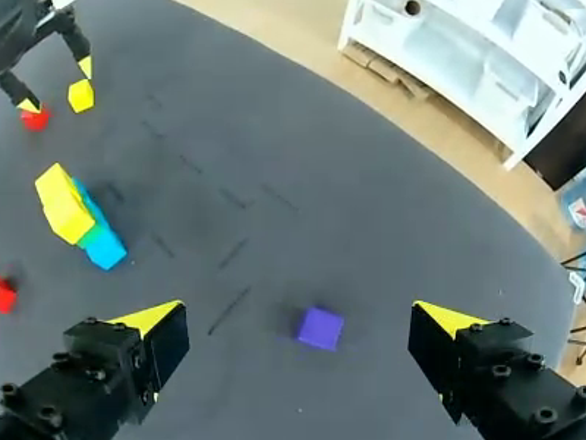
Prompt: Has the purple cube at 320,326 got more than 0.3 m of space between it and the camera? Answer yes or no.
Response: no

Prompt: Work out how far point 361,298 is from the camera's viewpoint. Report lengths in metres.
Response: About 0.284 m.

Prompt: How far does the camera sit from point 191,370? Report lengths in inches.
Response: The camera is 9.6 in from point 191,370.

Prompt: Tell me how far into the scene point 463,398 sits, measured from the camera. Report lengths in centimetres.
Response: I'd say 6.5 cm.

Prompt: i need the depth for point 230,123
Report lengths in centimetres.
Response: Looks like 35.1 cm.

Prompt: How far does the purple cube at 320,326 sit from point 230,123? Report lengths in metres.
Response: Around 0.247 m, point to point.

